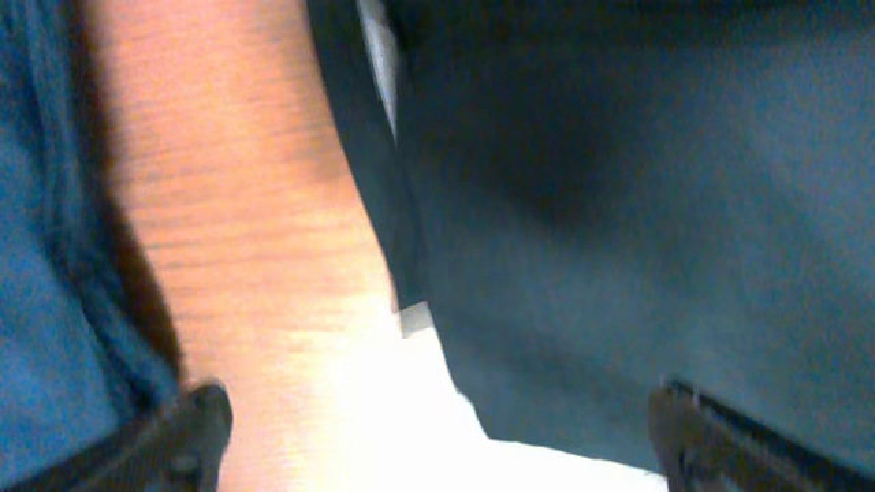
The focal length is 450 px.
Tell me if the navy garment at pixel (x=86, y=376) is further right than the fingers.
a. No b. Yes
a. No
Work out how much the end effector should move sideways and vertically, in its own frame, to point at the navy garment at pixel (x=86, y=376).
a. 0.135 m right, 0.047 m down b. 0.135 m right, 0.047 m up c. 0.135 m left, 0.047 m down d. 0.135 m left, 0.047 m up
c. 0.135 m left, 0.047 m down
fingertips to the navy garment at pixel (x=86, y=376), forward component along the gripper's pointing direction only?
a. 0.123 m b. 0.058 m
b. 0.058 m
